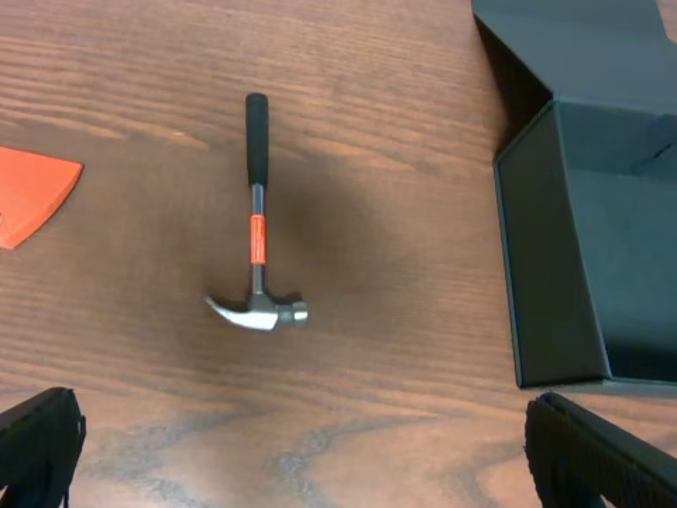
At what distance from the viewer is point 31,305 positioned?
0.276m

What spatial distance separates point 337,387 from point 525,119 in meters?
0.278

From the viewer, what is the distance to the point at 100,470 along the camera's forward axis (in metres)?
0.254

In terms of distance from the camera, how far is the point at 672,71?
1.269 ft

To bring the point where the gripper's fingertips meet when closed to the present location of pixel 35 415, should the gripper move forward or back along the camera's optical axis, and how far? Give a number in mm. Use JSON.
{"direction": "back", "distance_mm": 18}

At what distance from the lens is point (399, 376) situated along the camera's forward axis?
306 millimetres

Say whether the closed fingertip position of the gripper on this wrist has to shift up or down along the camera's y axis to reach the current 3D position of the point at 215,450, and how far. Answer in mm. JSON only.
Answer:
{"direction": "down", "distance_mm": 84}

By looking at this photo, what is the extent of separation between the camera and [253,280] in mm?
302

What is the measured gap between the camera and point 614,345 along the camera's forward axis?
341 mm

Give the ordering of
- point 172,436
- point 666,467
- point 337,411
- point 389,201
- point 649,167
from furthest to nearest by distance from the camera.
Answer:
point 649,167 > point 389,201 > point 337,411 > point 172,436 > point 666,467

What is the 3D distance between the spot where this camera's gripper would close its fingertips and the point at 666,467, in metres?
0.061

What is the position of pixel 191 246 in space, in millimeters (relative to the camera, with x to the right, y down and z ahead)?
(-102, -5, 309)

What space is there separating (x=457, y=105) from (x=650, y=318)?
0.221m

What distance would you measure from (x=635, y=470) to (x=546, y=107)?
0.291 m

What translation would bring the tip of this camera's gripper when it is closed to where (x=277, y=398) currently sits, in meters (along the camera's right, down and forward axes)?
(-0.031, 0.057, 0.192)

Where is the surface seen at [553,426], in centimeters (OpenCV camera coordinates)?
(4.0, 3.3, 8.9)

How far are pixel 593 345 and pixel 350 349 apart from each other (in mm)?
140

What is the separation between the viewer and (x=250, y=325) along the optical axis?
0.290 m

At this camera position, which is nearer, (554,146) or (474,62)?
(554,146)

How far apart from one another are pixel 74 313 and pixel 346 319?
177 mm

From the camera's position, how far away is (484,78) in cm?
40.9

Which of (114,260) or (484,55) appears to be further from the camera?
(484,55)

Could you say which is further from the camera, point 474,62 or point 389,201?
point 474,62

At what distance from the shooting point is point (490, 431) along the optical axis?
0.305 m

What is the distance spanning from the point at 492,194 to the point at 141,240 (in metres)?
0.266

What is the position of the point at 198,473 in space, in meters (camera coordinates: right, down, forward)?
(-0.083, 0.129, 0.263)

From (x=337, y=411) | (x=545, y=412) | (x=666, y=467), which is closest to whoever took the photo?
(x=666, y=467)
